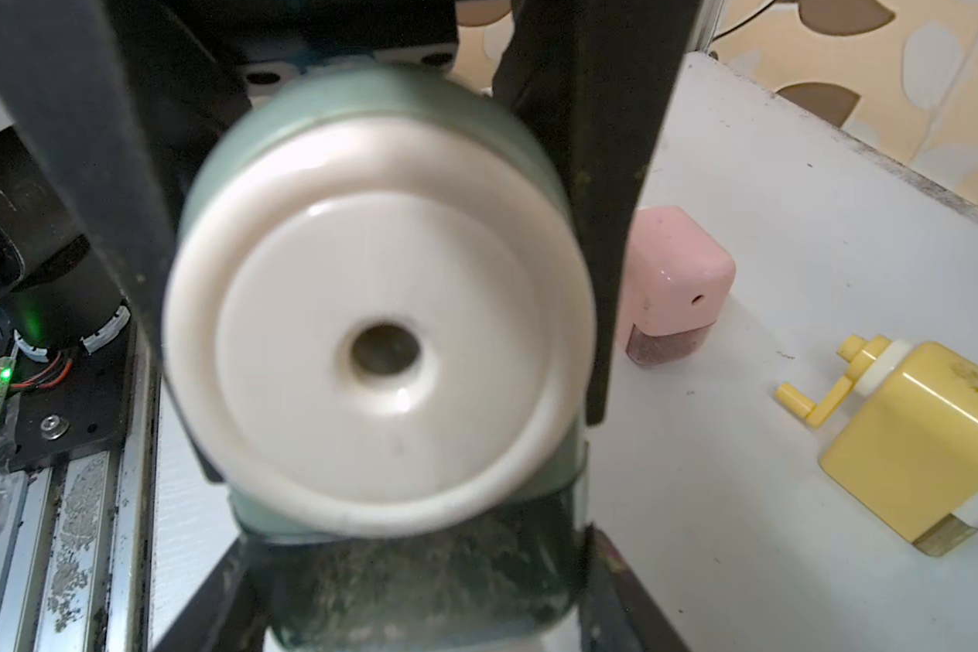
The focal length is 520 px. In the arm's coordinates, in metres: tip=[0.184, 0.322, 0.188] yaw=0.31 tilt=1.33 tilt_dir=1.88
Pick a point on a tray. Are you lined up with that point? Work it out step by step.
Tray: pixel (512, 625)
Where the gripper would land if it went straight down: (426, 567)
Error right in the image ≈ 0.016 m
Error up in the image ≈ -0.006 m
Image right, in the arm's axes = (cos(yaw), sin(yaw)) = (cos(0.31), sin(0.31)) = (0.952, 0.305)
Image up, in the arm's axes = (-sin(yaw), cos(yaw)) = (-0.305, 0.952)
Move = error right × image right + error up × image up = 0.016 × (0.952, 0.305) + (-0.006) × (-0.305, 0.952) = (0.017, -0.001) m
Goal = tip + move = (0.184, 0.322) + (0.017, -0.001) = (0.201, 0.321) m
Distance to move = √(0.017² + (-0.001)²) = 0.017 m
Lined up (within 0.02 m)? 0.017 < 0.02, so yes
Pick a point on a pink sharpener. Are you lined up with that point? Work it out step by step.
Pink sharpener: pixel (671, 281)
Where the gripper would land if it went straight down: (426, 567)
Error right in the image ≈ 0.143 m
Error up in the image ≈ 0.191 m
Image right, in the arm's axes = (cos(yaw), sin(yaw)) = (cos(0.31), sin(0.31)) = (0.952, 0.305)
Image up, in the arm's axes = (-sin(yaw), cos(yaw)) = (-0.305, 0.952)
Move = error right × image right + error up × image up = 0.143 × (0.952, 0.305) + 0.191 × (-0.305, 0.952) = (0.078, 0.225) m
Goal = tip + move = (0.184, 0.322) + (0.078, 0.225) = (0.262, 0.547) m
Distance to move = √(0.078² + 0.225²) = 0.238 m
Lined up (within 0.02 m)? 0.238 ≥ 0.02, so no
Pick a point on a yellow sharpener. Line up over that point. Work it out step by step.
Yellow sharpener: pixel (945, 443)
Where the gripper would land if it went straight down: (426, 567)
Error right in the image ≈ 0.240 m
Error up in the image ≈ 0.097 m
Image right, in the arm's axes = (cos(yaw), sin(yaw)) = (cos(0.31), sin(0.31)) = (0.952, 0.305)
Image up, in the arm's axes = (-sin(yaw), cos(yaw)) = (-0.305, 0.952)
Move = error right × image right + error up × image up = 0.240 × (0.952, 0.305) + 0.097 × (-0.305, 0.952) = (0.199, 0.166) m
Goal = tip + move = (0.184, 0.322) + (0.199, 0.166) = (0.383, 0.488) m
Distance to move = √(0.199² + 0.166²) = 0.259 m
Lined up already (within 0.02 m)? 0.259 ≥ 0.02, so no
